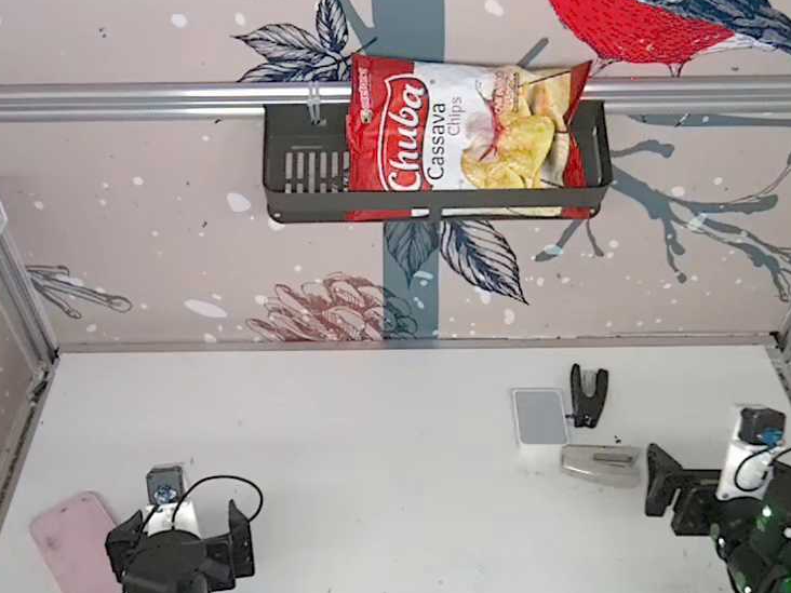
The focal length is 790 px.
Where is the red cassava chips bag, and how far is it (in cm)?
(416, 124), 89.2 cm
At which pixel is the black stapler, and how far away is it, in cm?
(586, 406), 113.1 cm
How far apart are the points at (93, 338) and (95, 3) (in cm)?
52.7
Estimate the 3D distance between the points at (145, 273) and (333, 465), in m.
0.41
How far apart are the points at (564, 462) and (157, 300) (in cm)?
65.8
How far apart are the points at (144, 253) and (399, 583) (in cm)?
60.2
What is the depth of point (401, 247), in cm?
115.5
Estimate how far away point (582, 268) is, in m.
1.18
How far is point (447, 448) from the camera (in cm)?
109.8
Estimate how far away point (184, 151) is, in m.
1.03
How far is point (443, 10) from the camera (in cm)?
90.3
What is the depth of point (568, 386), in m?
1.18
